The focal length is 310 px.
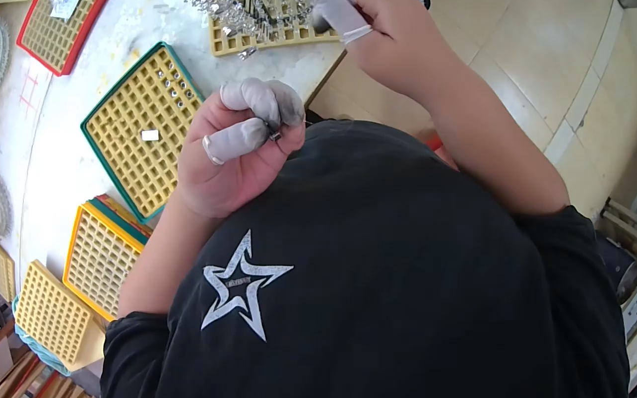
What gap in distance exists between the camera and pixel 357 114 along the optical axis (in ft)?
4.147

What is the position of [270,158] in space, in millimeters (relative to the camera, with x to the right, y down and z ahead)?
(-35, -30, 225)

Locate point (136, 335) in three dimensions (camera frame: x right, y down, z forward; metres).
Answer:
(-0.168, 0.127, 0.227)

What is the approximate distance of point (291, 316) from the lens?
0.171m

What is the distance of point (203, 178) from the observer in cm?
18.4

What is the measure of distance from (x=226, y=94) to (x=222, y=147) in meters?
0.041

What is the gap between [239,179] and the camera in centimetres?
22.2

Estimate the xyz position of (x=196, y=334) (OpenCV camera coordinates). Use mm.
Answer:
(-79, 89, 175)

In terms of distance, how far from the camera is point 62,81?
0.490 metres

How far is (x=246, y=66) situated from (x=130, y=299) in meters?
0.425

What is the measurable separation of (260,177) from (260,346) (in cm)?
12.3

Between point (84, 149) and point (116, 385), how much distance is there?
58.1 centimetres

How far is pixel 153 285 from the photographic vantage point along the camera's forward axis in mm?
242

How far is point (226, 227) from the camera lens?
0.741 feet

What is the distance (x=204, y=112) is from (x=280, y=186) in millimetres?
87

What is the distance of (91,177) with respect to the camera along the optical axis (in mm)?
571

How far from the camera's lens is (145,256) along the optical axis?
0.253 meters
